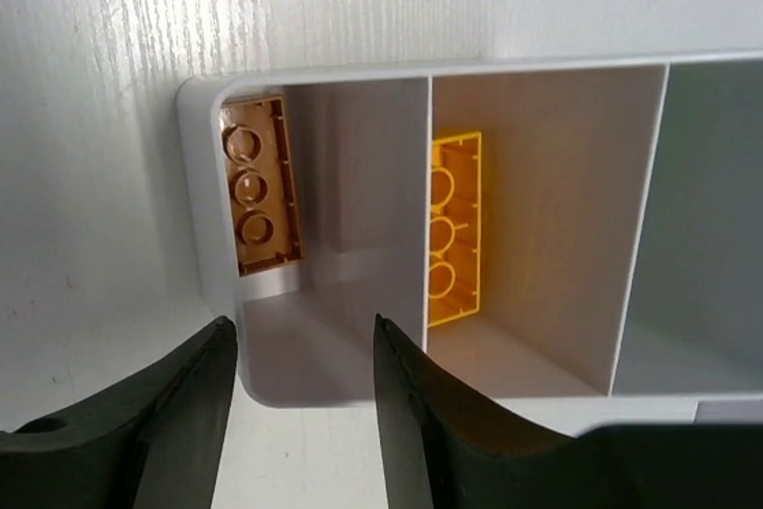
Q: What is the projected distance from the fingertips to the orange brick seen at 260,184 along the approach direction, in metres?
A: 0.069 metres
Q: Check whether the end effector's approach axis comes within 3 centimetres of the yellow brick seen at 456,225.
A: No
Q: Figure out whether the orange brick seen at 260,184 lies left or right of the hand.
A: Left
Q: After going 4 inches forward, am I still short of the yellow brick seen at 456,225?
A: No
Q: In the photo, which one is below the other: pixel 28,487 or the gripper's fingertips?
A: Pixel 28,487
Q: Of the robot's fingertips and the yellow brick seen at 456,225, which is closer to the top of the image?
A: The yellow brick seen at 456,225
